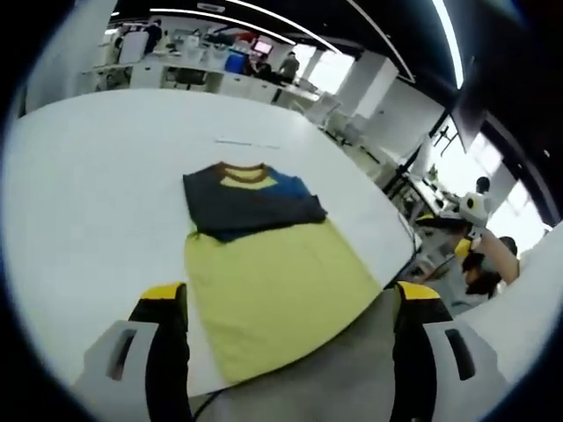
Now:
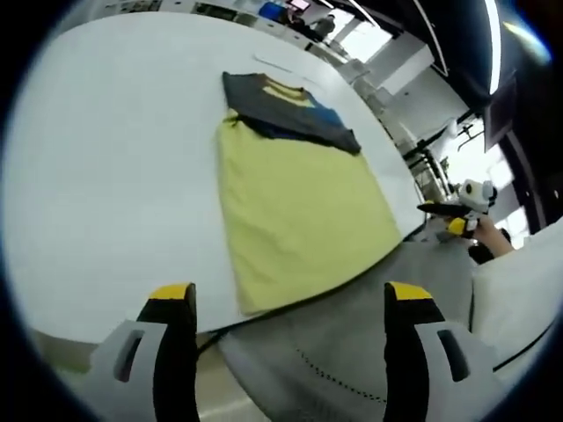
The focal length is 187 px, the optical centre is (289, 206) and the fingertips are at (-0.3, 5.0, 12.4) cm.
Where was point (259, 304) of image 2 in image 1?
[238, 377]
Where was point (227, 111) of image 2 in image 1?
[190, 226]
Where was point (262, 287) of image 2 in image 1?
[238, 365]
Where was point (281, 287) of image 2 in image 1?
[256, 363]
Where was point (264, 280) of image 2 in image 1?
[239, 360]
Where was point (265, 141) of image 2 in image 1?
[227, 245]
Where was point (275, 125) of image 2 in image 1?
[235, 227]
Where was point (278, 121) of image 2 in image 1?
[237, 222]
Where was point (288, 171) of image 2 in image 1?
[250, 270]
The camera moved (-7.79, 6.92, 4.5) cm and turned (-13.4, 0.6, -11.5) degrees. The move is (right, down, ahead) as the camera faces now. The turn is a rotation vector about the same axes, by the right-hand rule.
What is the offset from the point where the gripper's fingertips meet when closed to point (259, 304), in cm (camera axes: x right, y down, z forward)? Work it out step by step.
In image 1: (238, 377)
Lens distortion: too large to triangulate
Depth ≈ 15.2 cm
Right of the camera ≈ -2.7 cm
Down from the camera ≈ 8.9 cm
Offset = (right, down, depth) - fingertips = (-2.7, 8.9, 15.2) - (-0.3, 5.0, 12.4) = (-2.4, 3.9, 2.8) cm
Would the fingertips close on that exact spot? no
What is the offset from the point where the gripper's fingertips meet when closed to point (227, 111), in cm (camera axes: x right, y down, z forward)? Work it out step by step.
In image 1: (190, 226)
Lens distortion: too large to triangulate
Depth ≈ 24.4 cm
Right of the camera ≈ -9.4 cm
Down from the camera ≈ -14.4 cm
Offset = (right, down, depth) - fingertips = (-9.4, -14.4, 24.4) - (-0.3, 5.0, 12.4) = (-9.1, -19.4, 12.0) cm
Would the fingertips close on that exact spot? no
